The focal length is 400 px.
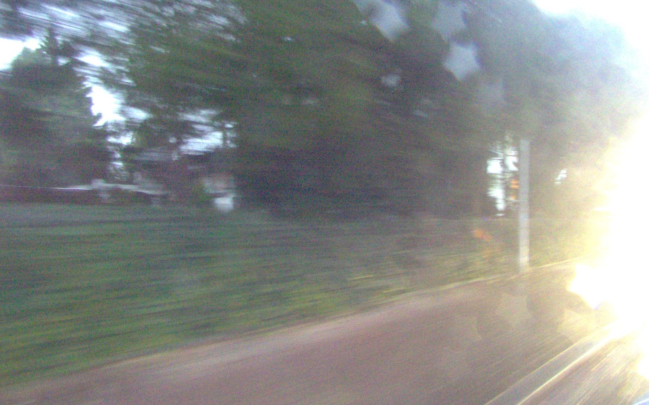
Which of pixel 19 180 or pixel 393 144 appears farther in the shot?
pixel 19 180

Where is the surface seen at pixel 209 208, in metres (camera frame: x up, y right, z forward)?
(-0.06, -1.15, 3.94)

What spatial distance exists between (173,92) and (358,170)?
2.82 m

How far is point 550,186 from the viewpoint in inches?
404

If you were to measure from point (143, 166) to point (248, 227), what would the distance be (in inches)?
232

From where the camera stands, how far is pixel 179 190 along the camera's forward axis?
6962mm

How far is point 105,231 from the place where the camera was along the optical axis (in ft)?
10.9

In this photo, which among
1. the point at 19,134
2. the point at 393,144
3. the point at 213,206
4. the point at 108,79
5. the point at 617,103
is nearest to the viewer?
the point at 108,79

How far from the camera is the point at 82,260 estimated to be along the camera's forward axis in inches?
124

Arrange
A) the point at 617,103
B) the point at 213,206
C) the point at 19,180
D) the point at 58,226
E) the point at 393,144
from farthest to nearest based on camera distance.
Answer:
the point at 617,103 > the point at 19,180 > the point at 393,144 > the point at 213,206 > the point at 58,226

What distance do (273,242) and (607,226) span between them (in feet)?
47.9

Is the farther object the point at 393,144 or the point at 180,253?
the point at 393,144

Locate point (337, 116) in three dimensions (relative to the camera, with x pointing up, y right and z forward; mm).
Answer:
(827, 129, 3978)

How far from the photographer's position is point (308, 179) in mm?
5011

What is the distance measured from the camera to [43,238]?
2999 mm

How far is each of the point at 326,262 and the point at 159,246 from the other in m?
2.16

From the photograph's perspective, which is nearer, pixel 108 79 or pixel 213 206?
pixel 108 79

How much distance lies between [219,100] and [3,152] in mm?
6630

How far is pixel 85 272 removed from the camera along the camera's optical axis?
122 inches

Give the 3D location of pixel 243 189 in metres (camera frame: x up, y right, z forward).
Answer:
(0.15, -0.95, 4.62)

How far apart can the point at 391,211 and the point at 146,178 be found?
623 cm

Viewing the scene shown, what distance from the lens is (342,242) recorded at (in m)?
5.24

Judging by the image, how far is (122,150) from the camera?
932 cm
